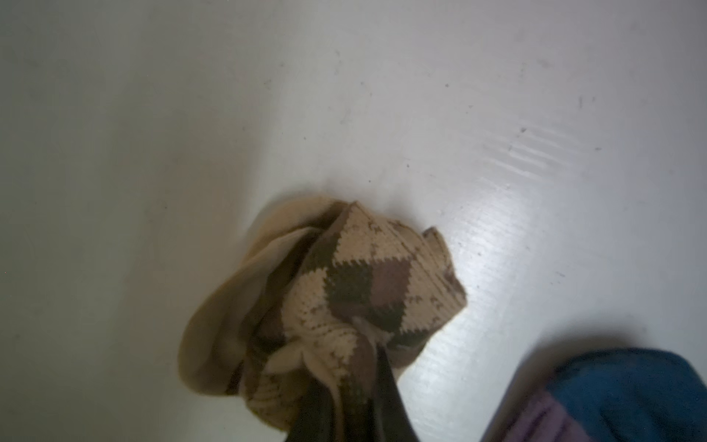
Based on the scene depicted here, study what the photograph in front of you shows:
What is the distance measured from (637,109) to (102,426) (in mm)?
283

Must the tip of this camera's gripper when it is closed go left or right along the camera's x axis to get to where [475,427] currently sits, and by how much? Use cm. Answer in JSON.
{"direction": "right", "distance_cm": 5.8}

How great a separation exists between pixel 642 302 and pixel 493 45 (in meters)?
0.121

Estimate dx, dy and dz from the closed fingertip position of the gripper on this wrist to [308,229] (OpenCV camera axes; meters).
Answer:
(-0.017, -0.048, 0.003)

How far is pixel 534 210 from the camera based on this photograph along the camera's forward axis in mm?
106

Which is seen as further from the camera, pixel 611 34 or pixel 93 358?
pixel 93 358

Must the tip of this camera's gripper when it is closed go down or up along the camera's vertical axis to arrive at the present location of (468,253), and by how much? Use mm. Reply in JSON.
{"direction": "up", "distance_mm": 37}

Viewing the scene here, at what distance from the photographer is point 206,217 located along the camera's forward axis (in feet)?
0.372

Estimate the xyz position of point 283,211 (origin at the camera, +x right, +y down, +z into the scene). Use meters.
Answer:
(-0.028, -0.003, 0.098)

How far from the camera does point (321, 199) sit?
99 mm

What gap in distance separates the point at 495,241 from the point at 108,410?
20.3cm

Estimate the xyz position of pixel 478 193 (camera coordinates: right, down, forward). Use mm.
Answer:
(54, -11, 106)

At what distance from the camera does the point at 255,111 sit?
10.9cm

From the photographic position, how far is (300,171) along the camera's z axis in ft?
0.358

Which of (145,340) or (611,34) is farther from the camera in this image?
(145,340)

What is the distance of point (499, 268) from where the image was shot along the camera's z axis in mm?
108

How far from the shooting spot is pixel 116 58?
0.111 metres

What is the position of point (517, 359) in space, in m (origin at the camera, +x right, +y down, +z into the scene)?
(0.074, 0.058, 0.111)

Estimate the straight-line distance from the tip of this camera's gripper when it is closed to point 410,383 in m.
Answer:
0.039

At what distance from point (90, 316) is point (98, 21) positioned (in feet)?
0.422

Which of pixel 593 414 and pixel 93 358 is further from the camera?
pixel 93 358

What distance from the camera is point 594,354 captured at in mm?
103

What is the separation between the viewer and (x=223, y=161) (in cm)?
11.1

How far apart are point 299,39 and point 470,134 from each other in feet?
0.272

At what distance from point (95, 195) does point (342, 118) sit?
0.121 metres
